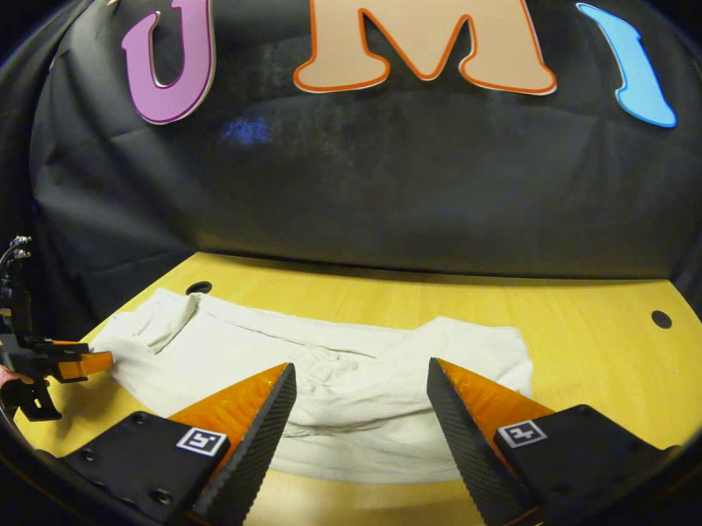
What is the true 3D distance from point (x=405, y=104) to point (x=275, y=241)?

35.3 cm

Could you work out the distance between point (x=325, y=437) and point (x=251, y=222)?

42.2 cm

please estimate depth for point (x=531, y=168)

31.6 cm

Checking: how far is point (x=275, y=241) from my camera right now?

51.7 cm

